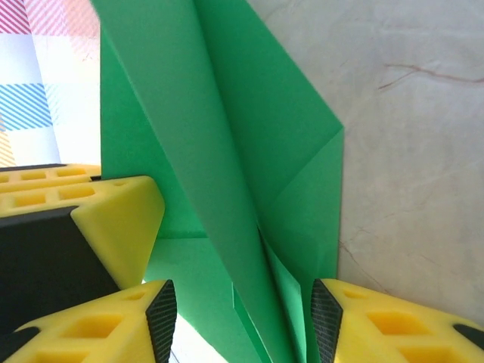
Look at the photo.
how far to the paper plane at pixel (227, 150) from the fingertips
I estimate 2 in.
